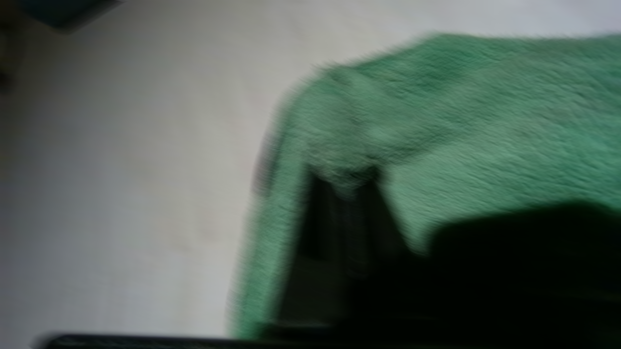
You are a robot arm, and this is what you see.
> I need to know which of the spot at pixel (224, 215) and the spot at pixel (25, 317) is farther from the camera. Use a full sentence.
When the spot at pixel (224, 215) and the spot at pixel (25, 317) are compared by camera distance, the farther is the spot at pixel (25, 317).
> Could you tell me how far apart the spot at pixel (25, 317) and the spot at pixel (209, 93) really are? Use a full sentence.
Between the spot at pixel (25, 317) and the spot at pixel (209, 93), the distance is 17.9cm.
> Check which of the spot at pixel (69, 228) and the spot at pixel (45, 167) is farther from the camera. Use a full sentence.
Between the spot at pixel (69, 228) and the spot at pixel (45, 167), the object deeper in the scene is the spot at pixel (45, 167).
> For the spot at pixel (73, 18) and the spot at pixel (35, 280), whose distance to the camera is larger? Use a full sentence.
Of the spot at pixel (73, 18) and the spot at pixel (35, 280), the one with the larger depth is the spot at pixel (73, 18).
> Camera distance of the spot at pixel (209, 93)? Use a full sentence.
The distance from the camera to the spot at pixel (209, 93) is 17.6cm.
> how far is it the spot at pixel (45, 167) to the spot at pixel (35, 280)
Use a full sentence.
The spot at pixel (45, 167) and the spot at pixel (35, 280) sit about 8.1cm from each other.
